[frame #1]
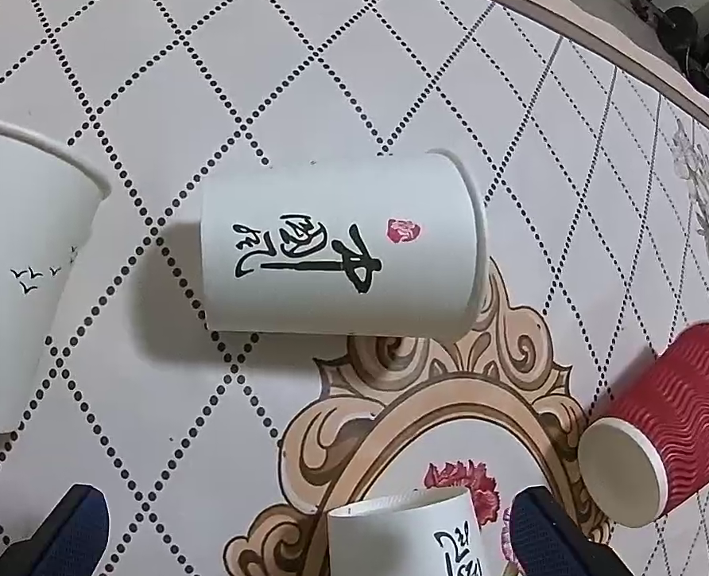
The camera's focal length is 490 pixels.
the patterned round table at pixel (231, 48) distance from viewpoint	222 millimeters.
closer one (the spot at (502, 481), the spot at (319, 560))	The spot at (319, 560).
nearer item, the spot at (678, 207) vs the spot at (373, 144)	The spot at (373, 144).
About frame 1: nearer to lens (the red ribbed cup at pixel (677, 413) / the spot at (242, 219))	The spot at (242, 219).
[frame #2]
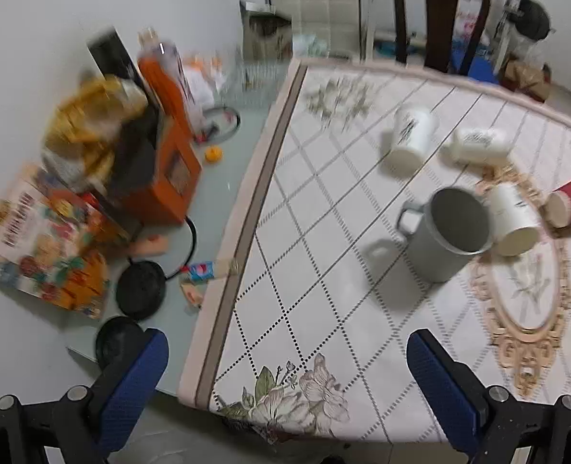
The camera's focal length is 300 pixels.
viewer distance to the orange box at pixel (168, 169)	387 millimeters.
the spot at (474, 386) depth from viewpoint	68 millimeters.
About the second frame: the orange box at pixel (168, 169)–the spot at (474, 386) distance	411 millimeters.
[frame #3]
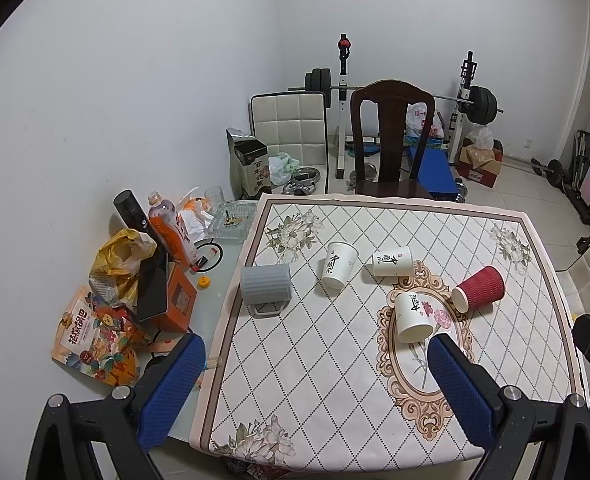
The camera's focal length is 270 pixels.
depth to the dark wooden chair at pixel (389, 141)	1253 millimeters.
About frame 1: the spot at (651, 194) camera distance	326 millimeters.
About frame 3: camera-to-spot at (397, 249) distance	582 millimeters.
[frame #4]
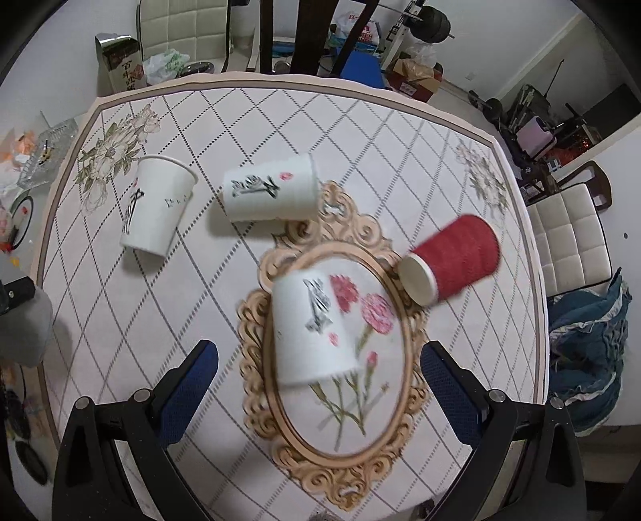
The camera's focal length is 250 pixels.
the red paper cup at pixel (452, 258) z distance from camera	231 millimeters.
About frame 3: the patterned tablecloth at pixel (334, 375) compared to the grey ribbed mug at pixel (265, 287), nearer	The patterned tablecloth.
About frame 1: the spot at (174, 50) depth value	210 millimeters.
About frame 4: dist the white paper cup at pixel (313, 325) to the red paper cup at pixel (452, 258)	160 millimeters.
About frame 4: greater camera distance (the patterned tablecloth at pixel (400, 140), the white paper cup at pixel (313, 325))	The patterned tablecloth.
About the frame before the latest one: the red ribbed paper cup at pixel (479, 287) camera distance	478 millimeters.
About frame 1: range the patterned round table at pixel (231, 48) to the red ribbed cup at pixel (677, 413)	282 millimeters.
